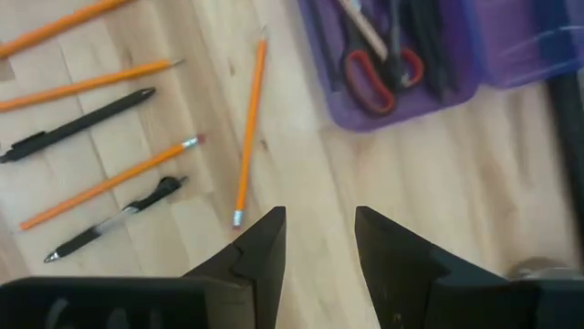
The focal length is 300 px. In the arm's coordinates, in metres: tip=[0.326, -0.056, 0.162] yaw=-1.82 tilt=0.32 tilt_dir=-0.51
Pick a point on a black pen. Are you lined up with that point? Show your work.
Black pen: pixel (43, 138)
Spot straight below the gripper: (288, 176)
Error right in the image ≈ -0.213 m
Error up in the image ≈ 0.035 m
Image right, in the arm's axes = (cos(yaw), sin(yaw)) = (cos(-1.82), sin(-1.82)) = (-0.247, -0.969)
Image up, in the arm's axes = (-sin(yaw), cos(yaw)) = (0.969, -0.247)
Move = error right × image right + error up × image up = -0.213 × (-0.247, -0.969) + 0.035 × (0.969, -0.247) = (0.087, 0.198) m
Target = tip + move = (0.326, -0.056) + (0.087, 0.198) = (0.413, 0.142) m
Length of the move = √(0.087² + 0.198²) = 0.216 m
Lined up (within 0.02 m)? 0.216 ≥ 0.02, so no
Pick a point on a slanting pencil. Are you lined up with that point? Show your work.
Slanting pencil: pixel (262, 46)
Spot straight below the gripper: (288, 176)
Error right in the image ≈ -0.025 m
Error up in the image ≈ 0.121 m
Image right, in the arm's axes = (cos(yaw), sin(yaw)) = (cos(-1.82), sin(-1.82)) = (-0.247, -0.969)
Image up, in the arm's axes = (-sin(yaw), cos(yaw)) = (0.969, -0.247)
Move = error right × image right + error up × image up = -0.025 × (-0.247, -0.969) + 0.121 × (0.969, -0.247) = (0.123, -0.006) m
Target = tip + move = (0.326, -0.056) + (0.123, -0.006) = (0.449, -0.062) m
Length of the move = √(0.123² + (-0.006)²) = 0.123 m
Lined up (within 0.02 m)? 0.123 ≥ 0.02, so no
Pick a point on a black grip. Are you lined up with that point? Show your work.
Black grip: pixel (169, 184)
Spot straight below the gripper: (288, 176)
Error right in the image ≈ -0.109 m
Error up in the image ≈ -0.006 m
Image right, in the arm's axes = (cos(yaw), sin(yaw)) = (cos(-1.82), sin(-1.82)) = (-0.247, -0.969)
Image up, in the arm's axes = (-sin(yaw), cos(yaw)) = (0.969, -0.247)
Move = error right × image right + error up × image up = -0.109 × (-0.247, -0.969) + (-0.006) × (0.969, -0.247) = (0.021, 0.107) m
Target = tip + move = (0.326, -0.056) + (0.021, 0.107) = (0.347, 0.051) m
Length of the move = √(0.021² + 0.107²) = 0.109 m
Lined up (within 0.02 m)? 0.109 ≥ 0.02, so no
